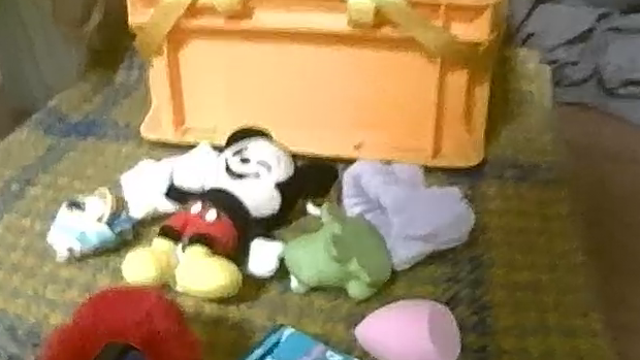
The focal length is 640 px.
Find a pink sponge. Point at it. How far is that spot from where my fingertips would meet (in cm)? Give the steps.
Where the fingertips would meet: at (404, 336), depth ≈ 12.9 cm
Pink sponge: at (409, 334), depth ≈ 30.6 cm
Ahead = object depth − fingertip depth = 30.6 − 12.9 = 17.7 cm
Right of the fingertips ≈ 0.4 cm
Down from the fingertips ≈ 4.9 cm
Straight-line distance = √(ahead² + right² + down²) = √(17.7² + 0.4² + 4.9²) = 18.4 cm
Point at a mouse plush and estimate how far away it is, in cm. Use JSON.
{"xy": [225, 199], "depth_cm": 38.5}
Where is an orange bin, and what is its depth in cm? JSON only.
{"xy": [346, 51], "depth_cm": 46.6}
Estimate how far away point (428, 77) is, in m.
0.472
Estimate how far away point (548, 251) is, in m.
0.411
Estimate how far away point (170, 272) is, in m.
0.342
